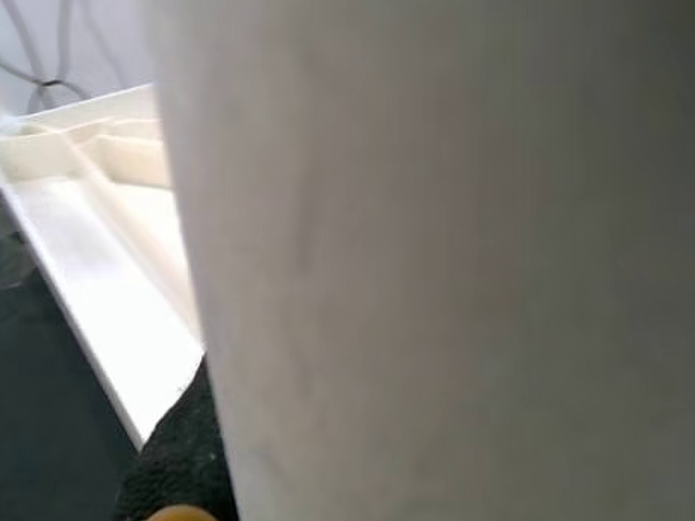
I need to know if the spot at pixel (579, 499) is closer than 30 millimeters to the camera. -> no
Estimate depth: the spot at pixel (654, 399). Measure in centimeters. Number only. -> 5.3
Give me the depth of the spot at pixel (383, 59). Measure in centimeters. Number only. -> 4.7
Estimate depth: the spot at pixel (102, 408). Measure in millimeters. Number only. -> 212
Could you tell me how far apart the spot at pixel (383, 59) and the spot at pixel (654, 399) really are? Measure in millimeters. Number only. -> 37
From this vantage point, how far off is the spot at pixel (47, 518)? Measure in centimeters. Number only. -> 18.1
